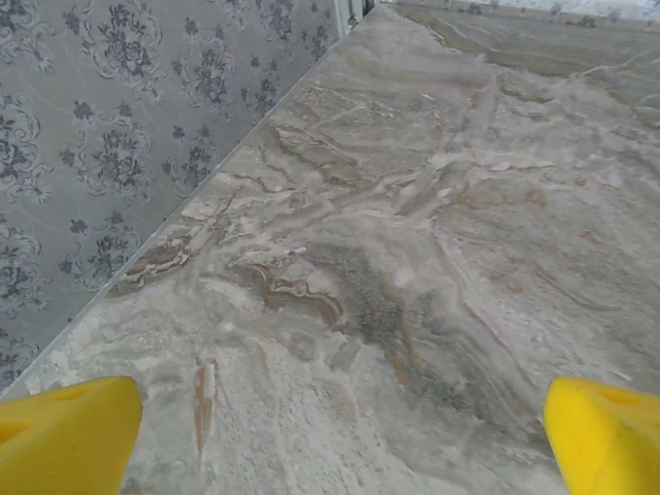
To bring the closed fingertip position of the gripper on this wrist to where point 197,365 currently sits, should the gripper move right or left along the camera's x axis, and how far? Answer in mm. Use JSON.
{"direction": "left", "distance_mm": 84}

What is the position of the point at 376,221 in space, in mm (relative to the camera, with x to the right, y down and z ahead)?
(29, -19, 284)

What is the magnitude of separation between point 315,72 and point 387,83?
0.076 m

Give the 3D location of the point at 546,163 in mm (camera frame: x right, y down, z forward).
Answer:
(153, -61, 291)

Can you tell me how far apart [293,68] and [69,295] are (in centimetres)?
33.1

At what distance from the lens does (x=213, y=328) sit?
25.4 centimetres

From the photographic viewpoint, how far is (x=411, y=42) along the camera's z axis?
40.7 cm

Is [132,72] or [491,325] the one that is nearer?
[491,325]

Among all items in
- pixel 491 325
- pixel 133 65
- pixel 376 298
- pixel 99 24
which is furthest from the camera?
pixel 133 65

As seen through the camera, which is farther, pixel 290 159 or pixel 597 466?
pixel 290 159

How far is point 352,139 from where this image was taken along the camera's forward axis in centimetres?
33.7

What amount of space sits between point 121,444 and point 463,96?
0.351 meters

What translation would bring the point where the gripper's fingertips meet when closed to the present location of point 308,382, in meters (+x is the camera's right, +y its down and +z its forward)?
(-0.016, 0.040, 0.133)

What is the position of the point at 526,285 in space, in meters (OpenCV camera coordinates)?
(0.114, 0.022, 0.240)

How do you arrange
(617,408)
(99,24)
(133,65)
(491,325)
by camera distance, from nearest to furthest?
(617,408) < (491,325) < (99,24) < (133,65)

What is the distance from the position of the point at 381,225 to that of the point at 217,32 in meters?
0.236

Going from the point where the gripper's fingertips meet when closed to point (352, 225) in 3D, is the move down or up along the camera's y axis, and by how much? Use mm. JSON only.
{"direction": "up", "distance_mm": 51}

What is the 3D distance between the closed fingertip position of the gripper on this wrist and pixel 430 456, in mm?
131

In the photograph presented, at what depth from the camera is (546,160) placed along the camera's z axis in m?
0.293

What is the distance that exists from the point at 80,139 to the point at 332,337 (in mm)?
228

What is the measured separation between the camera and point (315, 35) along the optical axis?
483 mm

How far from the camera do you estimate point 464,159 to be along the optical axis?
0.305 meters

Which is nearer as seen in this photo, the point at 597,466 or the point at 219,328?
the point at 597,466

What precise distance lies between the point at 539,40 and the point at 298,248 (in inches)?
12.18

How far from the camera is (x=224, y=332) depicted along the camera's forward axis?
25.2cm

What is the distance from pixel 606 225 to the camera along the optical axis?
0.255m

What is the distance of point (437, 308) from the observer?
24.0 cm
